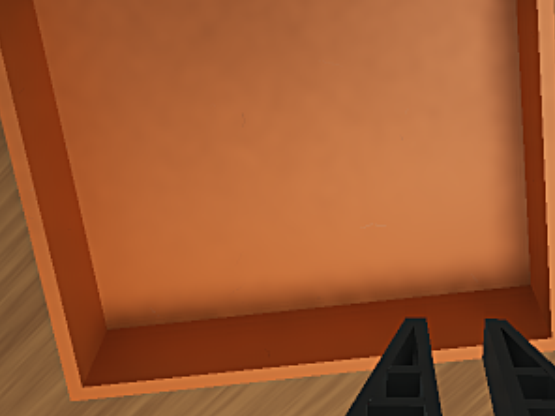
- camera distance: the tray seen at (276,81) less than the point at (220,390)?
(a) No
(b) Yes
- b
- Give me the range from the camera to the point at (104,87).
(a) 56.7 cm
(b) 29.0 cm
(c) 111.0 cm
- b
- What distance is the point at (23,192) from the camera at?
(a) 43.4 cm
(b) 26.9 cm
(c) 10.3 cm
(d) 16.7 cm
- b
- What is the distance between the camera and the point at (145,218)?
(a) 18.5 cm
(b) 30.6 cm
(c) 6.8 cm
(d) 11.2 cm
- b
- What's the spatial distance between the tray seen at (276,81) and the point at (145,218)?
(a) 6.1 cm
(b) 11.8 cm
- a
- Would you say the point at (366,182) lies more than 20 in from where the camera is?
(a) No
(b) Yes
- a
